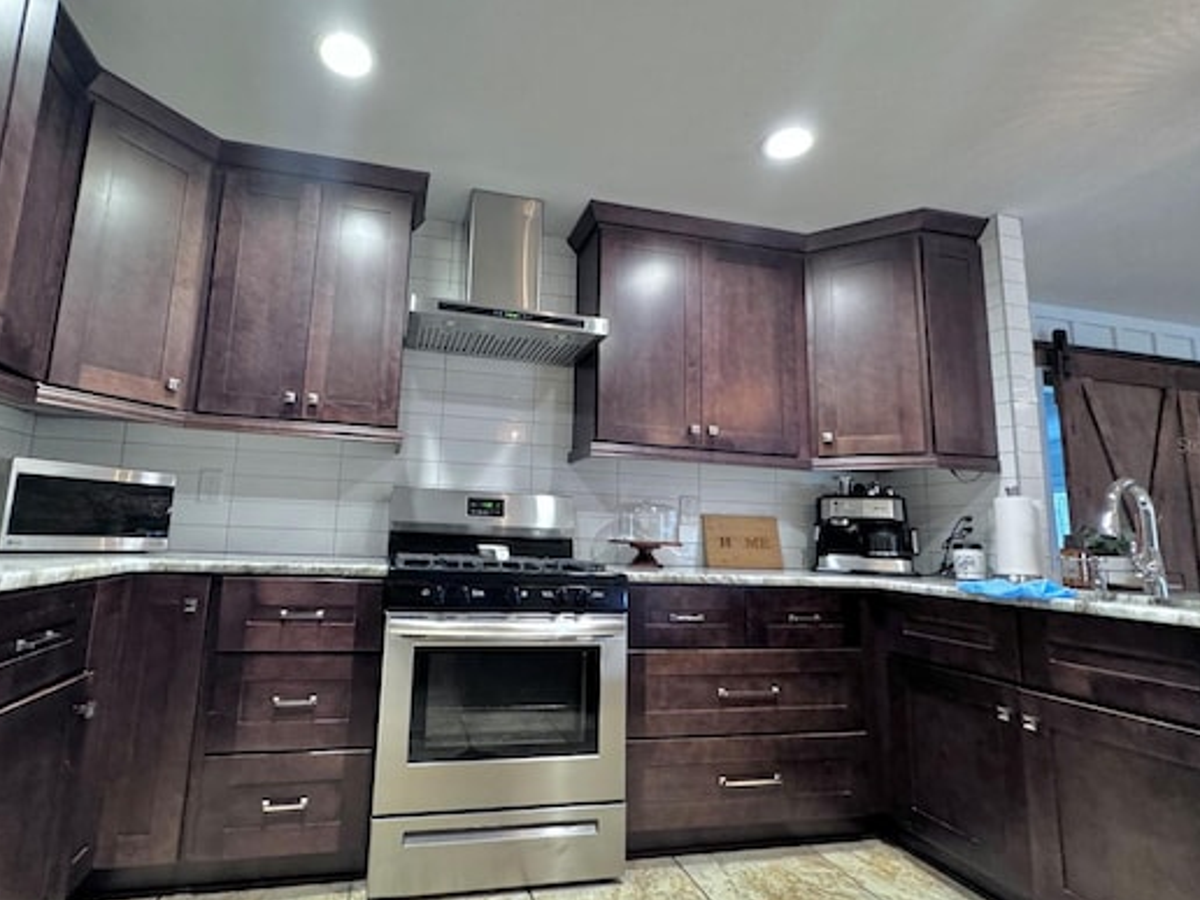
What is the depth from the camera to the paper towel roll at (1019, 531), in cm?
200.8
